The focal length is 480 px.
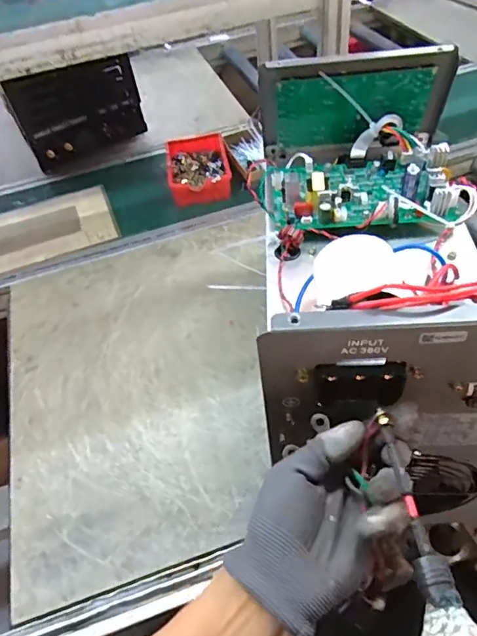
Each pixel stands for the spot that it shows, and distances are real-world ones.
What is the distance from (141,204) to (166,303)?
12.40 inches

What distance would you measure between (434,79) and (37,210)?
866mm

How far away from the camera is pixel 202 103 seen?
55.54 inches

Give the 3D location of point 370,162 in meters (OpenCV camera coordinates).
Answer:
(0.167, -0.197, 0.612)

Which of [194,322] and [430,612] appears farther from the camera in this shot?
[194,322]

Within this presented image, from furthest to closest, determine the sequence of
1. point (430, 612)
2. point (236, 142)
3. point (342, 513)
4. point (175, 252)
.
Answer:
point (236, 142) > point (175, 252) > point (342, 513) > point (430, 612)

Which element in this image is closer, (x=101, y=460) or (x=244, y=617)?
(x=244, y=617)

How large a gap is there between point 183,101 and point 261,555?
135.6cm

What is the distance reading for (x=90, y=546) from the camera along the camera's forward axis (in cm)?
60.4

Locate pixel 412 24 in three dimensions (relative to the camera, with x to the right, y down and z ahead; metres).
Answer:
(0.630, -1.062, 1.751)

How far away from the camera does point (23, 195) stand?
3.730ft

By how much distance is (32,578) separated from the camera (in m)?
0.587

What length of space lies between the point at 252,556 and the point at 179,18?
78.4cm

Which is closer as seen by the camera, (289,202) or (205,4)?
(289,202)

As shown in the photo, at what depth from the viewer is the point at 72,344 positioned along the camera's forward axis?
81.8 cm

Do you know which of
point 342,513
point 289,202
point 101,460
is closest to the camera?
point 342,513

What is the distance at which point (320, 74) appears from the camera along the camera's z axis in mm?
575

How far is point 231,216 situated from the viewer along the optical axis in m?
1.032

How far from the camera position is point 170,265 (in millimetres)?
918

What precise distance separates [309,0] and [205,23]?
0.174m

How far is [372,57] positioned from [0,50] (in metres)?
0.519

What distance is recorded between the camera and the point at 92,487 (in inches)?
25.77

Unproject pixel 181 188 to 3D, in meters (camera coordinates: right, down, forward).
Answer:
(-0.120, -0.273, 1.020)
